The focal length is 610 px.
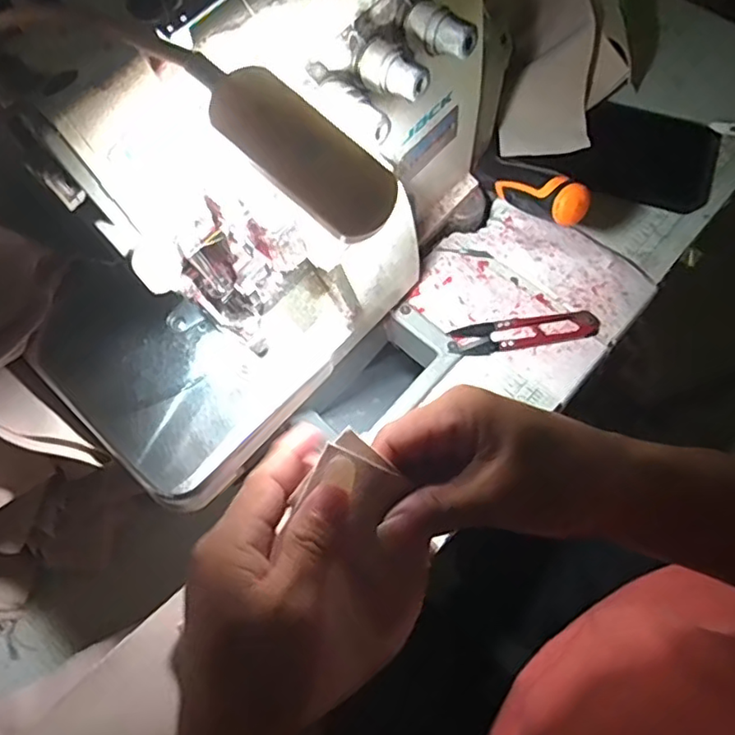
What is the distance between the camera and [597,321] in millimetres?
438

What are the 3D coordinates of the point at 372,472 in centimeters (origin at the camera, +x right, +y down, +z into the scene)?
(0.2, 4.2, 24.4)

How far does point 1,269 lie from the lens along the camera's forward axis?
34.3cm

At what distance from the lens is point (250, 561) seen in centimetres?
22.0

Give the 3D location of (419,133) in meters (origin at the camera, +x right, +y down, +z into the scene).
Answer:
(0.032, -0.143, 0.371)

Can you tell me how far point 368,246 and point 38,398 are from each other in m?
0.209

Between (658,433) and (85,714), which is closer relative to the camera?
(85,714)

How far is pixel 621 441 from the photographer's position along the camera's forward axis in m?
0.261

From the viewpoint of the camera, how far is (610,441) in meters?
0.257

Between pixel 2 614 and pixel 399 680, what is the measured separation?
0.993 feet

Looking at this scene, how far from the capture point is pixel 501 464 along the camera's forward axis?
0.235 metres

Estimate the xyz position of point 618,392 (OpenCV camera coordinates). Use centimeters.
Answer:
(46.1, 4.6, 111.0)

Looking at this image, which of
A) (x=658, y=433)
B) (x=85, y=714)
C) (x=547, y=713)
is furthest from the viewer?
(x=658, y=433)

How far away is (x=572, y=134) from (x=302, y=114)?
1.084 ft

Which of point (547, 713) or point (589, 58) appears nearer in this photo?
point (547, 713)

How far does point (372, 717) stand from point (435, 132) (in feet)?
1.484

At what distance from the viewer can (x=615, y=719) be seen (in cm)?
34.2

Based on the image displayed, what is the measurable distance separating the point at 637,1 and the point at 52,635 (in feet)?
2.179

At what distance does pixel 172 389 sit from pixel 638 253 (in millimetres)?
351

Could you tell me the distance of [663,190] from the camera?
46.8 cm

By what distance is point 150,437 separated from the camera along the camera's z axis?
316mm

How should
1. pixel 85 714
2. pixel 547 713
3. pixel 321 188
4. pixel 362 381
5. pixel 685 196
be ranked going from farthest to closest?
1. pixel 362 381
2. pixel 685 196
3. pixel 547 713
4. pixel 85 714
5. pixel 321 188

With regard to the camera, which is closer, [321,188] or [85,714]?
[321,188]
